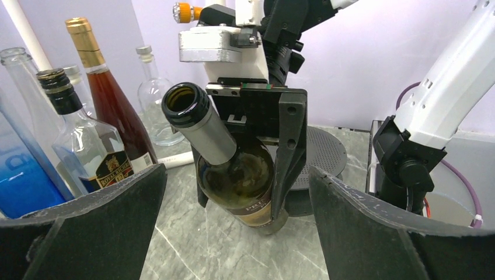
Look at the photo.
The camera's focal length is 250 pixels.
Cropping away the half of the image with the blue bottle at pixel (31, 182), which half would be kept, right or left?

Right

Sweeping across the image from its right edge, which of the wine bottle at pixel (234, 166) or the blue bottle at pixel (31, 182) would the gripper draw level with first?

The wine bottle

